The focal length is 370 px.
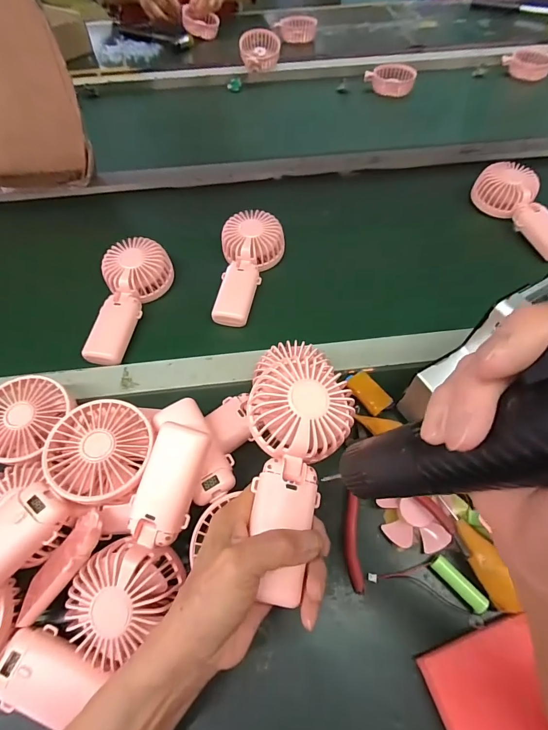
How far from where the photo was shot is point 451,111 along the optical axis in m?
0.866

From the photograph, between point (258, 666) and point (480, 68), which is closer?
point (258, 666)

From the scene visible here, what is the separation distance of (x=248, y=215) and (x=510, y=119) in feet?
2.532

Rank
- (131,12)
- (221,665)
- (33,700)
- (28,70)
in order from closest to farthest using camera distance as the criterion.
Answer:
1. (221,665)
2. (33,700)
3. (28,70)
4. (131,12)

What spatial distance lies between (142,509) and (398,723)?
0.272 meters

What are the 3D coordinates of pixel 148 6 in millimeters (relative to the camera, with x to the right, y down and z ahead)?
(-296, -847, 866)

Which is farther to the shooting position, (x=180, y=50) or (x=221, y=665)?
(x=180, y=50)

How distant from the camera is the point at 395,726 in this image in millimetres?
298

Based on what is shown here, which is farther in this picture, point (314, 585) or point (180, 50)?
point (180, 50)

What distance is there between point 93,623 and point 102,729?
0.231 ft

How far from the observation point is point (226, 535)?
25.0cm

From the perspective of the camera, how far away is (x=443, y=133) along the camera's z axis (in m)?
0.900

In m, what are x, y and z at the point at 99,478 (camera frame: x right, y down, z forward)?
(-0.144, 0.094, 0.303)

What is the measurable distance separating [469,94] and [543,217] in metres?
0.515

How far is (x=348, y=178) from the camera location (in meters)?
0.626

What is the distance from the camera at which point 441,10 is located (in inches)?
38.17

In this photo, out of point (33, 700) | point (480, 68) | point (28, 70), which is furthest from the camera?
point (480, 68)

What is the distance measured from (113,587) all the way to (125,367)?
0.235m

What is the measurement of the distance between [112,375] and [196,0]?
0.989 meters

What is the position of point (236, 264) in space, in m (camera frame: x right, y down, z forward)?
(-0.050, -0.136, 0.495)

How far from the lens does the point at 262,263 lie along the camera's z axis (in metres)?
0.506

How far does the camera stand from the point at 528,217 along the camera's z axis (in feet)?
1.732

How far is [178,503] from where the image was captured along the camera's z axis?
11.74 inches
